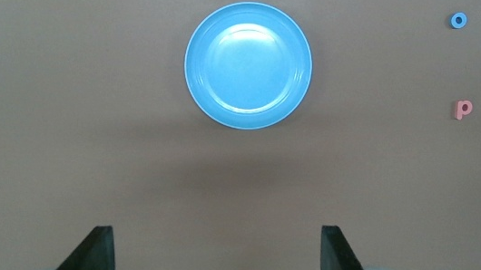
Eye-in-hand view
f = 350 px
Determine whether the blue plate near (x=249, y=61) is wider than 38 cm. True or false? false
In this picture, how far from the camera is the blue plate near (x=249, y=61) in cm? ~56.3 cm
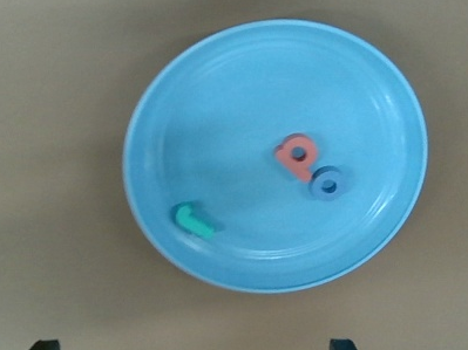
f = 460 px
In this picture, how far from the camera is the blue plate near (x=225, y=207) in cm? ~33.3 cm
